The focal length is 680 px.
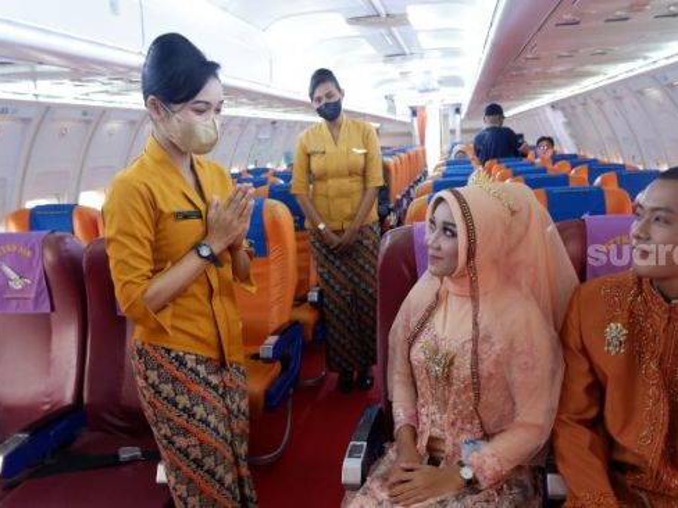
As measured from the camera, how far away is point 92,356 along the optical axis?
2868 millimetres

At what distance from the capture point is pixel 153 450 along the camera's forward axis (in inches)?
105

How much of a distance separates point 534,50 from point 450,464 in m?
4.08

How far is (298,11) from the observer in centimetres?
798

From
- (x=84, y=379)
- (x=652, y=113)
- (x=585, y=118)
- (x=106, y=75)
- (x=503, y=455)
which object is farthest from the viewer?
(x=585, y=118)

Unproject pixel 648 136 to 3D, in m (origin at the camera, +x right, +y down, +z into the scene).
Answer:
(4.78, -1.81, 10.34)

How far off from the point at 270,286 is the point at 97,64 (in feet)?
4.99

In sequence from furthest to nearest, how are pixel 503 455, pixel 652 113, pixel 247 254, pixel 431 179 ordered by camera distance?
pixel 652 113 > pixel 431 179 > pixel 247 254 > pixel 503 455

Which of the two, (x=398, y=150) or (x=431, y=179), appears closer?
(x=431, y=179)

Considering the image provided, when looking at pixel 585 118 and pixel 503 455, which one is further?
pixel 585 118

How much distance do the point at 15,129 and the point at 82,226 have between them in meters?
1.62

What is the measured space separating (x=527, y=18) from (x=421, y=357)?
223cm

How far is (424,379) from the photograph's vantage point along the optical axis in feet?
7.26

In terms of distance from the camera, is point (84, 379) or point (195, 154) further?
point (84, 379)

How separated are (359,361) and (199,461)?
2.51 meters

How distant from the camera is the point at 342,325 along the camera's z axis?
438cm

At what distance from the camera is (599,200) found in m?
3.93

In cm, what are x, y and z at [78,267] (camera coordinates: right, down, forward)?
(-109, 6, 287)

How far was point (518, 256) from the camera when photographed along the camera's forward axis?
6.92ft

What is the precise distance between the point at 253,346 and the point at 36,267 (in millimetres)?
1230

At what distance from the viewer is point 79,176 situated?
750 centimetres

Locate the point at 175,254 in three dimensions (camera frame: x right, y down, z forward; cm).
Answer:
(-49, 0, 203)

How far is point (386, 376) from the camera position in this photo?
2.49 metres
